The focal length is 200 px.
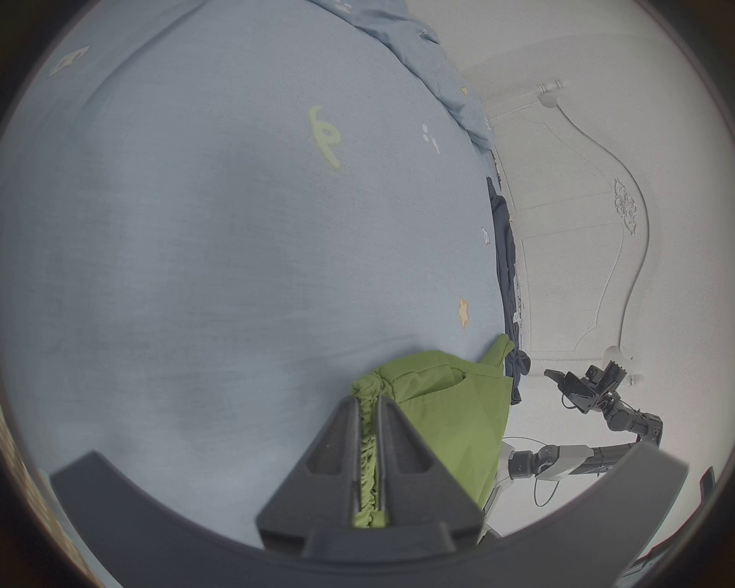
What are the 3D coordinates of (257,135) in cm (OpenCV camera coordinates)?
(-5.6, -8.1, 7.6)

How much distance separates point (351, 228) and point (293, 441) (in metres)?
0.119

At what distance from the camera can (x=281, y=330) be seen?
0.082 metres

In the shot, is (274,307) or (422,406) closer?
(274,307)

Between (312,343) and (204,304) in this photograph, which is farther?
(312,343)

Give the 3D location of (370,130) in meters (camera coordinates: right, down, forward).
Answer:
(0.003, -0.137, 0.138)

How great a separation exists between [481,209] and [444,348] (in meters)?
0.331

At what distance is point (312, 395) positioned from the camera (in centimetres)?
8.8

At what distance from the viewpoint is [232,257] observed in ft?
0.229

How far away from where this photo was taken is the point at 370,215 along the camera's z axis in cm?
12.7

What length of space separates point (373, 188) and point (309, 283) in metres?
0.087

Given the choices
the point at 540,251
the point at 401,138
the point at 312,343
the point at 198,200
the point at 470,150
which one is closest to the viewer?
the point at 198,200

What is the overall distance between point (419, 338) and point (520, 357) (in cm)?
58.0

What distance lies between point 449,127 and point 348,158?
1.263 ft

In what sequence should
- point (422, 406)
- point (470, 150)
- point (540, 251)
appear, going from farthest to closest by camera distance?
point (540, 251) > point (470, 150) > point (422, 406)

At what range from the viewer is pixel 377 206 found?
0.438 ft

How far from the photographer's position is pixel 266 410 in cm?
7.2

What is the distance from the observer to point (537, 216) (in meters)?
0.660

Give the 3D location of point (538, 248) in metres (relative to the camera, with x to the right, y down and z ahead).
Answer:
(0.731, -0.196, 0.671)

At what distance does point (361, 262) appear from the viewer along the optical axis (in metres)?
0.118

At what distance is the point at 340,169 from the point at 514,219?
3.147ft

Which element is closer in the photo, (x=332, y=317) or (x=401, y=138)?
(x=332, y=317)

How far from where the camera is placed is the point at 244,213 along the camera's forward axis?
7.3 cm
